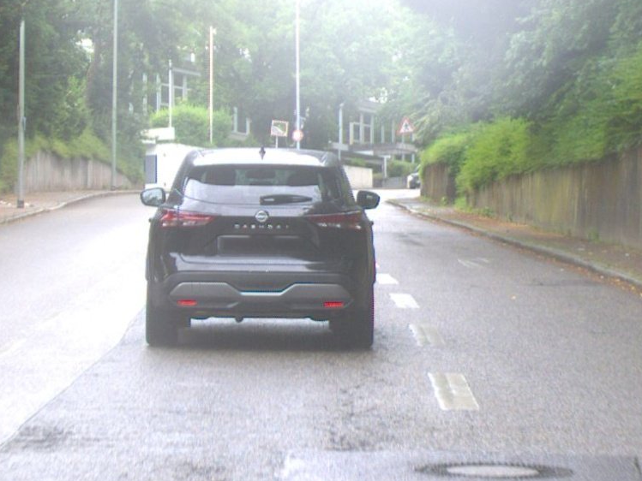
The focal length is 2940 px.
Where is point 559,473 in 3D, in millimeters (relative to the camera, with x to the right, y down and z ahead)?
(1155, 1127, 14319)

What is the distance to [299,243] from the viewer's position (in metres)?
22.4

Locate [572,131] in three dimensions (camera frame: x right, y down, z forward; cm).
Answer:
(495, -213, 5802)

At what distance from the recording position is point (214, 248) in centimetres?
2243

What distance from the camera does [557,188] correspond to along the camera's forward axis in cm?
6522

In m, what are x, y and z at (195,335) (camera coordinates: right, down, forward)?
(-0.95, 0.72, 22.34)

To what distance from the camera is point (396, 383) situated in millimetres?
19665

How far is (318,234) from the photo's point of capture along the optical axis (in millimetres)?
22405

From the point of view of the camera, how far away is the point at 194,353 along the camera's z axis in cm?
2248

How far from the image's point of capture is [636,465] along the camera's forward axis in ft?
47.9

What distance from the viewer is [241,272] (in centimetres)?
2236

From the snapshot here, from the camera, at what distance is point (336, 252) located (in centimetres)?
2242
